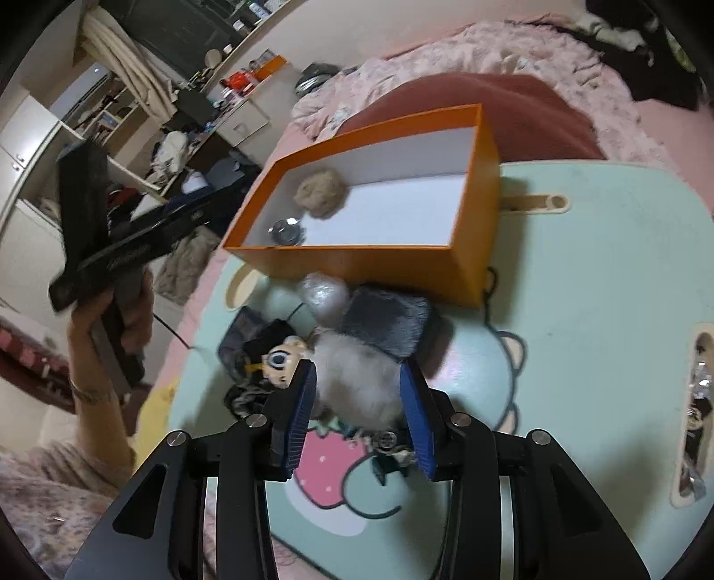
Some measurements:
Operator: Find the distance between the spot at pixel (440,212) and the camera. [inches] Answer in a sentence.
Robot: Relative to the camera, the spot at pixel (440,212) sits at a depth of 7.9 in.
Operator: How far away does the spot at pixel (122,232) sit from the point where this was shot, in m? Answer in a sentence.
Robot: Measured from the camera, the spot at pixel (122,232) is 0.127 m away.
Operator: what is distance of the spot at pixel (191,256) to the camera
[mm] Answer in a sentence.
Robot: The range from the camera to the spot at pixel (191,256) is 1707 mm.
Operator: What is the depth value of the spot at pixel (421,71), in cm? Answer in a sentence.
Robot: The spot at pixel (421,71) appears at a camera distance of 35.2 cm.
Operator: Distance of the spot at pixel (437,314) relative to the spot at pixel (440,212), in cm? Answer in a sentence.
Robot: distance from the spot at pixel (440,212) to the spot at pixel (437,314) is roughly 9.4 cm
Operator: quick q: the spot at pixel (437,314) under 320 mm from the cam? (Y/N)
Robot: Y
